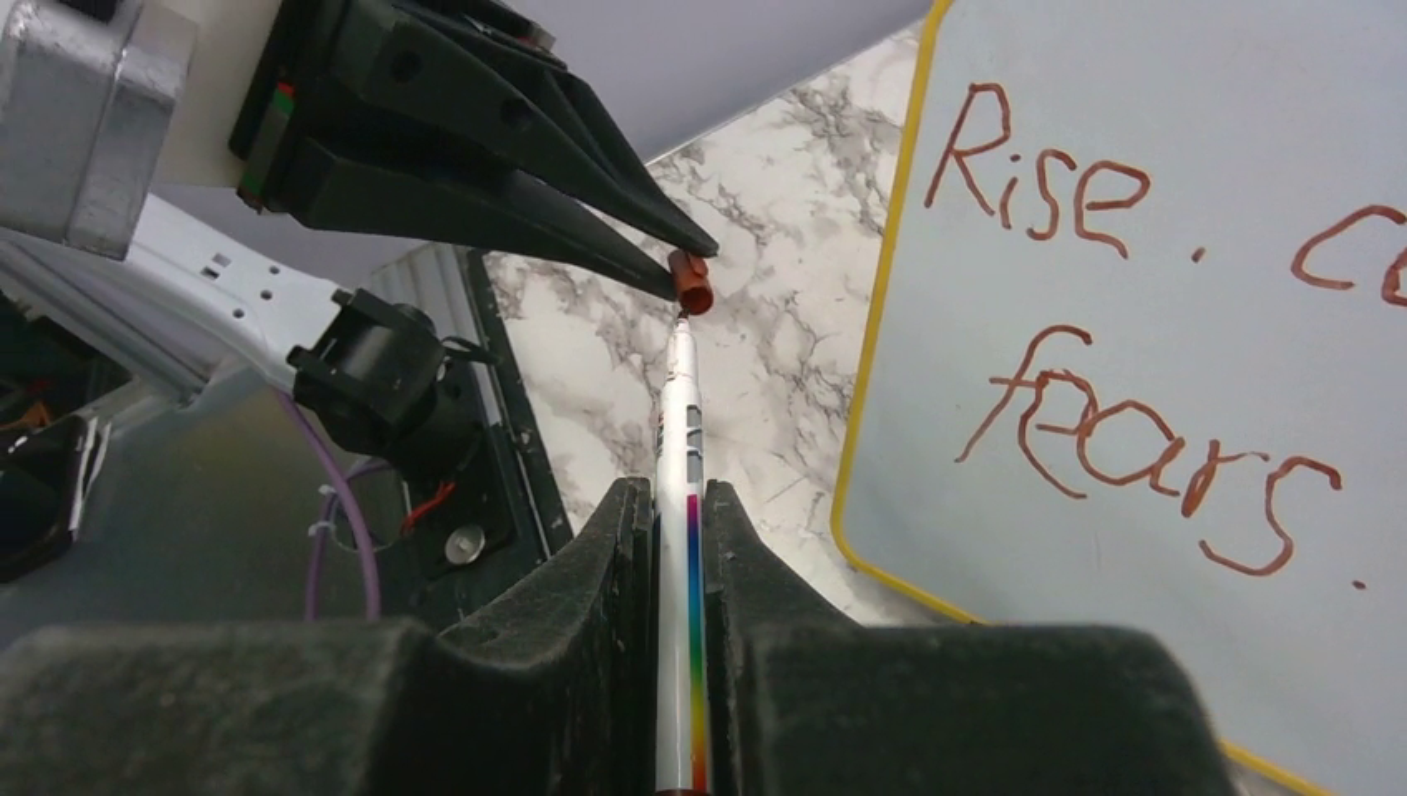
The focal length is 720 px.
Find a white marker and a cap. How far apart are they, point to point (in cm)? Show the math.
White marker: at (677, 498), depth ≈ 13.2 cm
Cap: at (691, 282), depth ≈ 23.1 cm
Offset in the image plane ≈ 5.6 cm
Depth offset = 23.1 - 13.2 = 9.9 cm
Straight-line distance = √(offset in the image plane² + depth offset²) = √(5.6² + 9.9²) = 11.4 cm
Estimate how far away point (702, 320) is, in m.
0.555
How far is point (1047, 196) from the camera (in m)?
0.274
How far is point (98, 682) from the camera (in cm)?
3.4
